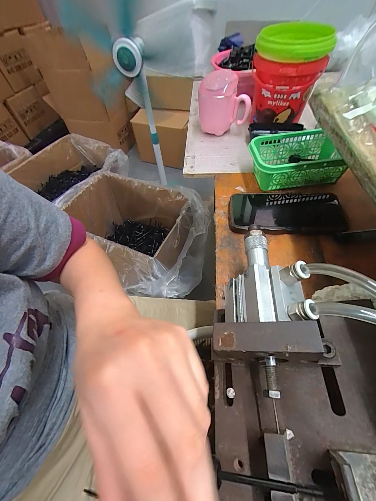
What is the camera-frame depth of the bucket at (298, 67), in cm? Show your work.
Opposite edges: (293, 21), (293, 122)
Actual size parallel to the image plane ≈ 20.3 cm
Size in pixels = 122 - 21 = 101 px
Focal length ≈ 210 px
Depth = focal length · actual size / size in pixels = 210 · 20.3 / 101 = 42.2 cm
